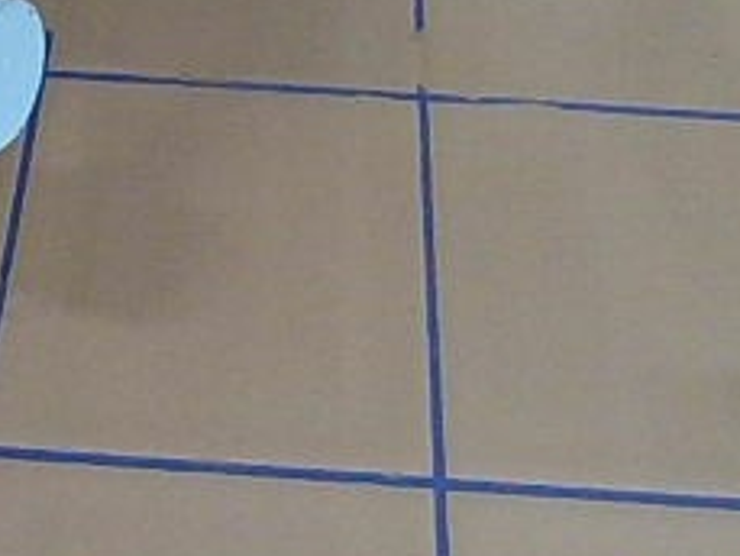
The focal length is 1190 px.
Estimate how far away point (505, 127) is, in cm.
121.6
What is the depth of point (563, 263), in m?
1.12
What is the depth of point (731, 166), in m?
1.19
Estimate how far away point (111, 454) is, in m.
1.02
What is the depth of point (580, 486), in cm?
100.3
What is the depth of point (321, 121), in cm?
121.4
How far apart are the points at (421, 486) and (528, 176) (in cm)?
33.8
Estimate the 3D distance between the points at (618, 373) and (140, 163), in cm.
48.5
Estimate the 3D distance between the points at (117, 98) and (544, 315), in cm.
46.8
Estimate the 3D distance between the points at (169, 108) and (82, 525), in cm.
42.6
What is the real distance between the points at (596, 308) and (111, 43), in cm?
55.3
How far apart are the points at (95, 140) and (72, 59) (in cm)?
10.9
